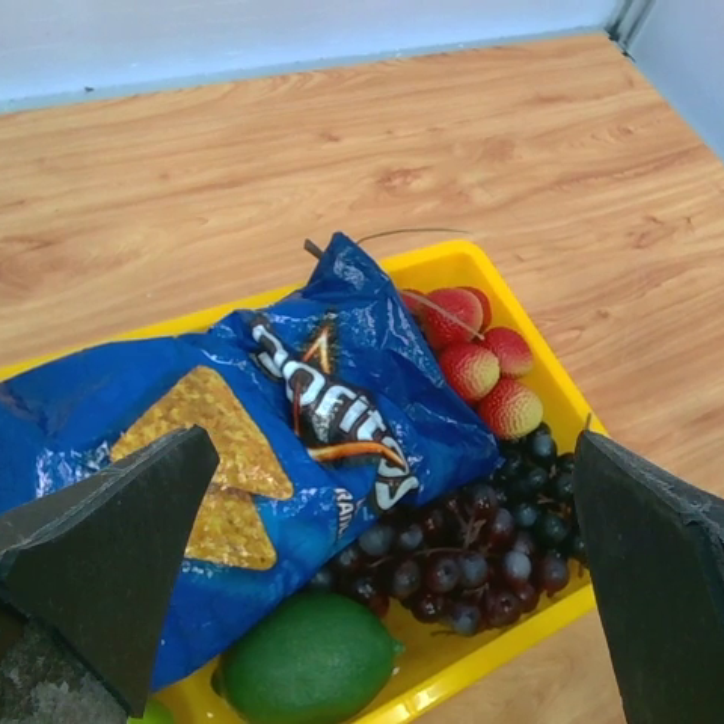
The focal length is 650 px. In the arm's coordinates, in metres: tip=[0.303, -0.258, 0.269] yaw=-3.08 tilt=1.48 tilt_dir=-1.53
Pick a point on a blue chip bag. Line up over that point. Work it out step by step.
Blue chip bag: at (358, 438)
Spot straight below the gripper: (305, 626)
Offset right in the image ≈ 0.016 m
Offset up in the image ≈ 0.079 m
Image right, in the arm's axes = (cos(yaw), sin(yaw)) = (cos(-3.08), sin(-3.08)) = (-0.998, -0.062)
Image up, in the arm's axes = (-sin(yaw), cos(yaw)) = (0.062, -0.998)
Move = offset right × image right + offset up × image up = 0.016 × (-0.998, -0.062) + 0.079 × (0.062, -0.998) = (-0.011, -0.080) m
New position = tip + move = (0.303, -0.258) + (-0.011, -0.080) = (0.292, -0.338) m
Distance to move = √((-0.011)² + (-0.080)²) = 0.081 m
Lined up before moving (within 0.02 m)? 0.081 ≥ 0.02, so no
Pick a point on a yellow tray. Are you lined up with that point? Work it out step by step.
Yellow tray: at (433, 263)
Spot straight below the gripper: (305, 626)
Offset right in the image ≈ 0.070 m
Offset up in the image ≈ 0.239 m
Image right, in the arm's axes = (cos(yaw), sin(yaw)) = (cos(-3.08), sin(-3.08)) = (-0.998, -0.062)
Image up, in the arm's axes = (-sin(yaw), cos(yaw)) = (0.062, -0.998)
Move = offset right × image right + offset up × image up = 0.070 × (-0.998, -0.062) + 0.239 × (0.062, -0.998) = (-0.055, -0.243) m
New position = tip + move = (0.303, -0.258) + (-0.055, -0.243) = (0.248, -0.501) m
Distance to move = √((-0.055)² + (-0.243)²) = 0.249 m
Lined up (within 0.02 m)? 0.249 ≥ 0.02, so no
